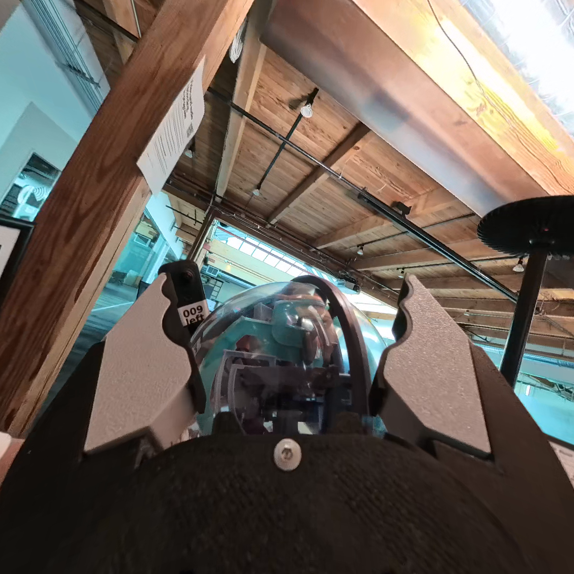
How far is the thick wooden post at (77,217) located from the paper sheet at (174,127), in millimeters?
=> About 422 mm.
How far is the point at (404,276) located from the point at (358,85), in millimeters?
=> About 1606 mm.
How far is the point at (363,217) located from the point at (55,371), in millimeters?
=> About 4349 mm.
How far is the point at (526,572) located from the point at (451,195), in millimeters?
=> About 3433 mm.
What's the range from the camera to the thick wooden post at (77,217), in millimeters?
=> 685 mm or so.
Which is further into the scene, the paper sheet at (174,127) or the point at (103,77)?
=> Farther: the point at (103,77)
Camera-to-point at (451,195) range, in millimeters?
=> Maybe 2734 mm.
